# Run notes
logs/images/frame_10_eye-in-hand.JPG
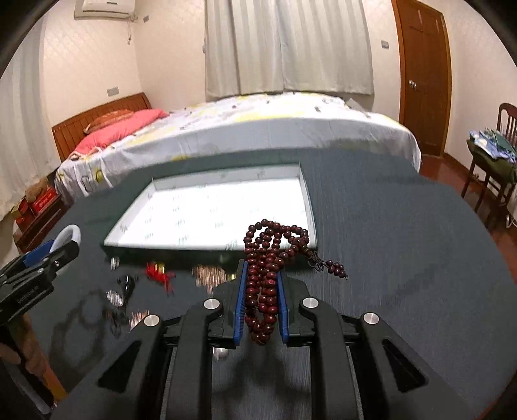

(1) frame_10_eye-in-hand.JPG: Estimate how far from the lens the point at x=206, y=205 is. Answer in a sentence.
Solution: The distance between the lens and the point at x=206, y=205 is 343 mm.
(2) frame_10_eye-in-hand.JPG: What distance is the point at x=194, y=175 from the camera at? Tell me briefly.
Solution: The point at x=194, y=175 sits 390 mm from the camera.
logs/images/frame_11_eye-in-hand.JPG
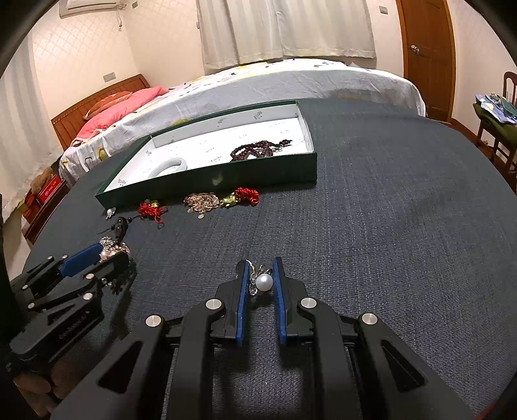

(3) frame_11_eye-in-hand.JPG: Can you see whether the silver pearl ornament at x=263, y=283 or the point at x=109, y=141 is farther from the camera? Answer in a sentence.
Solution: Comparing the point at x=109, y=141 and the silver pearl ornament at x=263, y=283, the more distant object is the point at x=109, y=141.
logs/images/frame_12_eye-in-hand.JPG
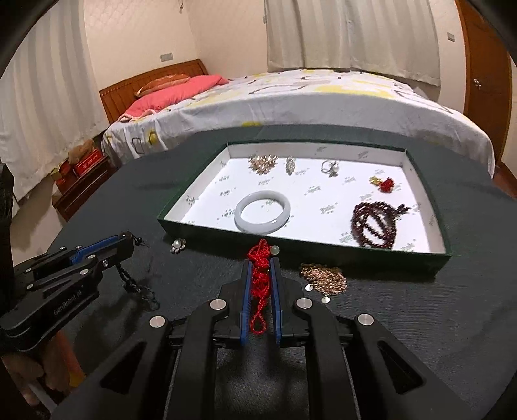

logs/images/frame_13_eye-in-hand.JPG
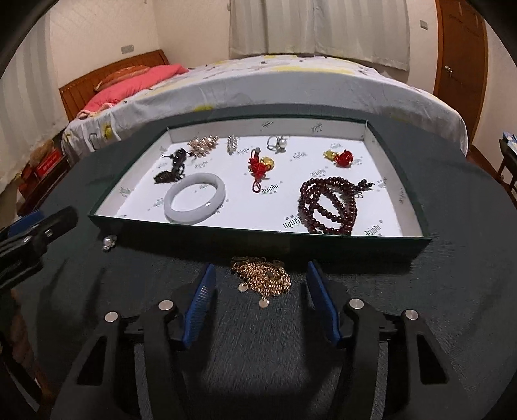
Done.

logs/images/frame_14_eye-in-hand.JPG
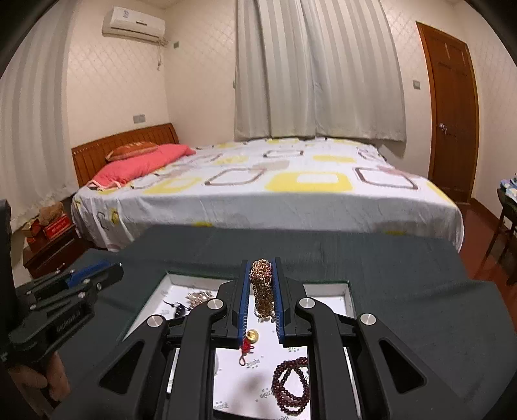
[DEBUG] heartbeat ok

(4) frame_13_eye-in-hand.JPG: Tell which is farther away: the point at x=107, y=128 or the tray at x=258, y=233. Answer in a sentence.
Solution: Seen from the camera, of the point at x=107, y=128 and the tray at x=258, y=233 the further one is the point at x=107, y=128.
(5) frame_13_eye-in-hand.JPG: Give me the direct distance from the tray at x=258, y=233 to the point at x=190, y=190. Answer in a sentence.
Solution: The 3D distance between the tray at x=258, y=233 and the point at x=190, y=190 comes to 127 mm.
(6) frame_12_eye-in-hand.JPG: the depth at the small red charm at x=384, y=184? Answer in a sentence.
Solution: The small red charm at x=384, y=184 has a depth from the camera of 231 mm.
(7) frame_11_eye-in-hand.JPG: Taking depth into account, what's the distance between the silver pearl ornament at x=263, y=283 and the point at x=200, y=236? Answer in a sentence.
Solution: Going straight from the silver pearl ornament at x=263, y=283 to the point at x=200, y=236 covers 88 mm.
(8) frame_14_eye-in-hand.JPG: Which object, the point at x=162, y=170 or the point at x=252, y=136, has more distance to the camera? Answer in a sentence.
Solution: Of the point at x=162, y=170 and the point at x=252, y=136, the one farther from the camera is the point at x=252, y=136.
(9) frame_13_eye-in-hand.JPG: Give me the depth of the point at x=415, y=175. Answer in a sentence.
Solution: The estimated depth of the point at x=415, y=175 from the camera is 203 mm.
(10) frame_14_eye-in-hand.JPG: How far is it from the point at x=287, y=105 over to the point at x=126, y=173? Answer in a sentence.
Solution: The point at x=287, y=105 and the point at x=126, y=173 sit about 1439 mm from each other.
